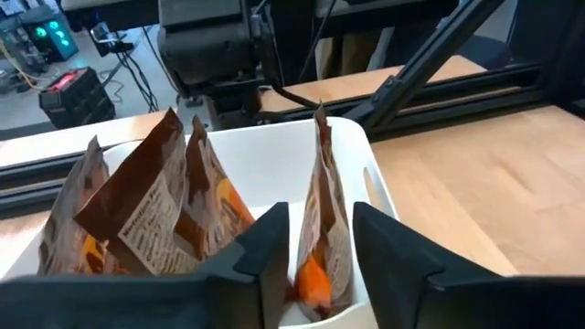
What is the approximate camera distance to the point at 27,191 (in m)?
0.307

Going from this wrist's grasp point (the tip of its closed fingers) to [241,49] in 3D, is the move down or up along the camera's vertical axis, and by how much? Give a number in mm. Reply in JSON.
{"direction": "up", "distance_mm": 115}

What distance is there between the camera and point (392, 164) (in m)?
0.291

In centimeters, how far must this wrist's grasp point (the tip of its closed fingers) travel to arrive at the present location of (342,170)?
12.3

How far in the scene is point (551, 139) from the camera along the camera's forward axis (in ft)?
0.949

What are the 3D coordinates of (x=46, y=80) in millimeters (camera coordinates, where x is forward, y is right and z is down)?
(3100, -2632, -919)

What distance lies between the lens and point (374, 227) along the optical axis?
85 millimetres

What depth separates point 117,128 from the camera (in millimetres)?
421

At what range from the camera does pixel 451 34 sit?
0.862ft

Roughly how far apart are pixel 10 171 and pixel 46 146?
0.273ft

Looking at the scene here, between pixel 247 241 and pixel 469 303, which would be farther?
pixel 247 241

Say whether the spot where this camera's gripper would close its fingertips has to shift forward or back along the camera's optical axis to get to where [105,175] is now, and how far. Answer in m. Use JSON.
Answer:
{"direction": "forward", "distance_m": 0.047}

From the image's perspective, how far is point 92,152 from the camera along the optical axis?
0.147m

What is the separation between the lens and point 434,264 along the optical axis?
0.201 feet

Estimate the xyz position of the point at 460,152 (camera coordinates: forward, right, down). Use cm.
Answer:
(29.2, 16.4, -1.5)

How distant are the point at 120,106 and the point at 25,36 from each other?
2.101 meters

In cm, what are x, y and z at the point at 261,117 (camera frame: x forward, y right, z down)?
(30.8, -3.4, -5.2)

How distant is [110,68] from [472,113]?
370.8 cm

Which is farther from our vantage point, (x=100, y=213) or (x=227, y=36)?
(x=227, y=36)

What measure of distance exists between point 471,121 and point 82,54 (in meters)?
4.523

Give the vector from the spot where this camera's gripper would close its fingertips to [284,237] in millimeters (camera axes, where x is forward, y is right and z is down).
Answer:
(-27, -13, 0)

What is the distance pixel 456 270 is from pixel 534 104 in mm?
374

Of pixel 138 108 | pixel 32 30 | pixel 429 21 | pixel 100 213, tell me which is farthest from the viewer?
pixel 32 30

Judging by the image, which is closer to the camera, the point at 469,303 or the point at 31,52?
the point at 469,303

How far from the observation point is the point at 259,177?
252mm

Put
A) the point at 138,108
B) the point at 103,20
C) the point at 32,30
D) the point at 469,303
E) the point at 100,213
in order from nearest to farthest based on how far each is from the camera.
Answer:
the point at 469,303 < the point at 100,213 < the point at 103,20 < the point at 138,108 < the point at 32,30

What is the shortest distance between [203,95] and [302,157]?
0.379 feet
